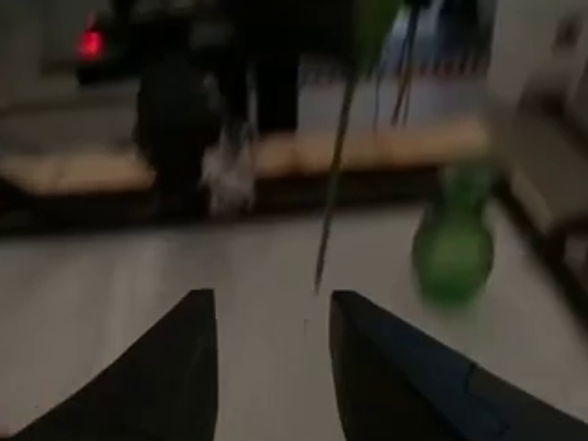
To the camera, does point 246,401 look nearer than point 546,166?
Yes

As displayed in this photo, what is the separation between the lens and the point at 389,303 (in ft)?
1.933

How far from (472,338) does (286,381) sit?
0.563 feet

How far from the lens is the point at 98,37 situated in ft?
3.165

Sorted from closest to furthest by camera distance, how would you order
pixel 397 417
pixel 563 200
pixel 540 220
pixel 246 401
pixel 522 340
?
1. pixel 397 417
2. pixel 246 401
3. pixel 522 340
4. pixel 540 220
5. pixel 563 200

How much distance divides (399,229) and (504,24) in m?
2.141

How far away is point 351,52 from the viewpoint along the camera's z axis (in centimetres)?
27.2

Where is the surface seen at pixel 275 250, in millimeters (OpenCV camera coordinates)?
(-22, 32, 649)

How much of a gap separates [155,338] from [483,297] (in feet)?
1.820

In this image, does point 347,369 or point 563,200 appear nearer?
point 347,369

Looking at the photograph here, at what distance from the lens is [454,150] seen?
2.576 feet

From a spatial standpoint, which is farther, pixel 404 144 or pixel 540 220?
pixel 404 144

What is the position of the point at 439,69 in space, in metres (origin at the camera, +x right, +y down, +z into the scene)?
(0.682, -0.722, 2.946)

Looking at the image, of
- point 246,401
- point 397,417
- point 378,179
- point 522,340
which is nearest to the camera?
point 397,417

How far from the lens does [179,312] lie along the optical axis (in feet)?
0.305

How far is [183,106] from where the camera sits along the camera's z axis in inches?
22.89

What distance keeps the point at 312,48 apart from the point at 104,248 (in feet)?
1.443

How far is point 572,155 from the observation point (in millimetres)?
2349

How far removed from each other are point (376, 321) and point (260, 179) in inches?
25.39

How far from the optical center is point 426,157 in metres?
0.769

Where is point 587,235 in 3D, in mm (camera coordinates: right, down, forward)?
(288, 14, 633)

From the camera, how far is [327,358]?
0.536m

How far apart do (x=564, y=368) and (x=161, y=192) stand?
43.2 cm
